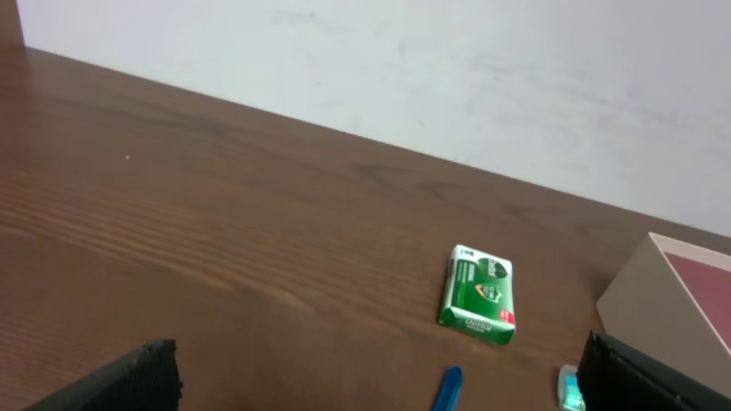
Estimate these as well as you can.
ok so the point at (109,122) and the razor seen at (440,405), which one is further away from the camera in this shot
Answer:
The point at (109,122).
ok so the point at (726,75) and the green packet seen at (480,293), which one is further away from the camera in this shot
Answer:
The point at (726,75).
ok so the point at (303,82) and the point at (58,235), which one is further away from the camera in this shot
Answer:
The point at (303,82).
ok so the point at (191,48) and the point at (707,327), which one is further away from the camera in this shot
Answer:
The point at (191,48).
How far does the camera sit from the point at (69,348)?
Answer:
Around 254 millimeters.
What's the length of the vector from the green packet seen at (480,293) to the razor seen at (440,405)?
Answer:
Around 101 millimeters.
